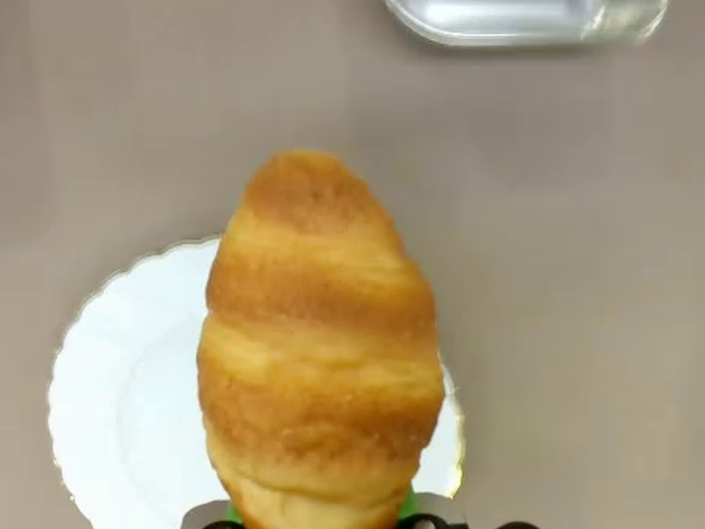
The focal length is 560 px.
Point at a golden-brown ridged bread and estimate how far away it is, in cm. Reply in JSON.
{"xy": [319, 374], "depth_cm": 9.9}
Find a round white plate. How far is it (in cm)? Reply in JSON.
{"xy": [126, 430], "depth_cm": 29.3}
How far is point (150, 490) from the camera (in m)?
0.303
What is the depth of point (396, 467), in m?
0.103
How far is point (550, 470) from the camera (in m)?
0.288
